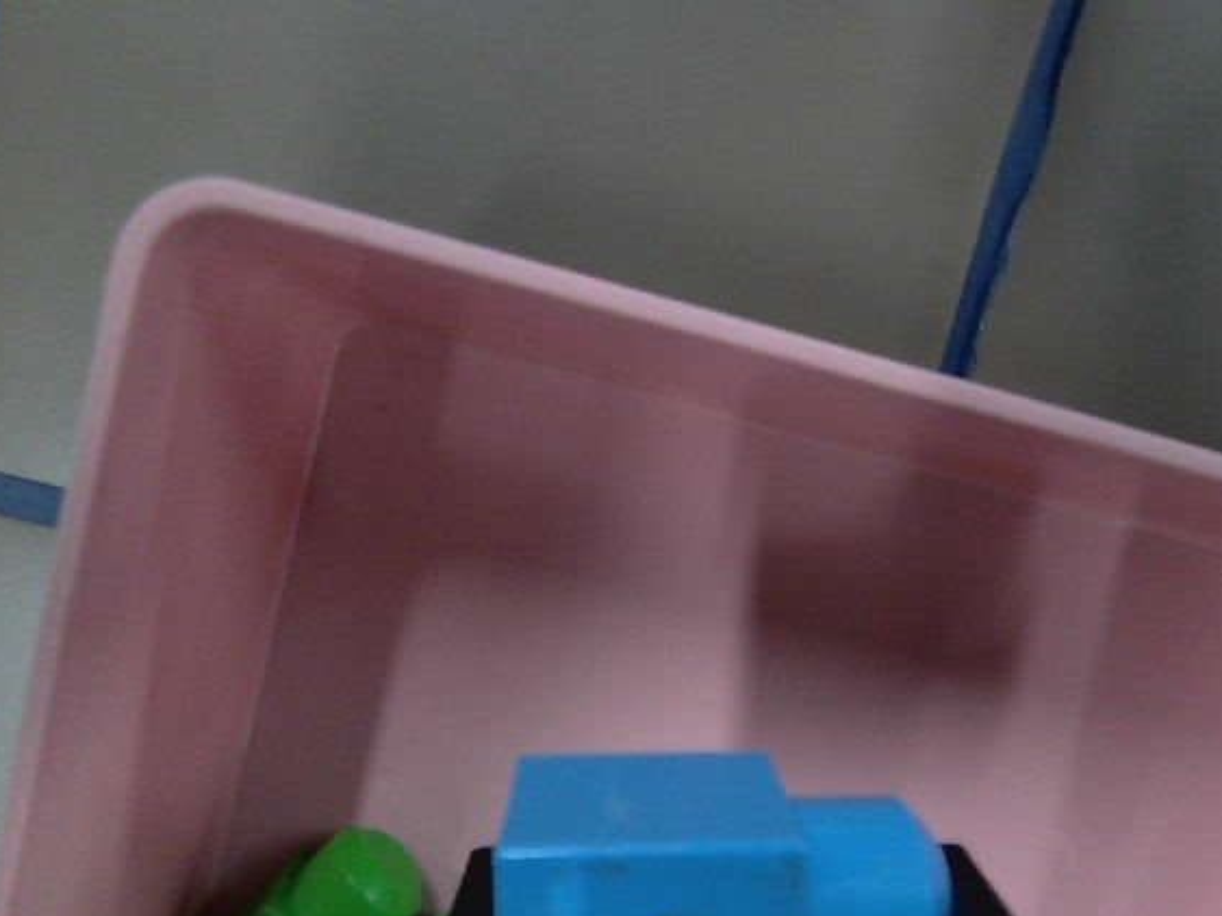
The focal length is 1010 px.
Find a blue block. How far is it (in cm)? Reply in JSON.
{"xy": [650, 873], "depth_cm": 11.6}
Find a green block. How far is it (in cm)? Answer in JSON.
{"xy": [335, 912], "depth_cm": 23.1}
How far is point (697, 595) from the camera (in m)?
0.258
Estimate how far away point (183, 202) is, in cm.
14.0
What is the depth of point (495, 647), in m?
0.255
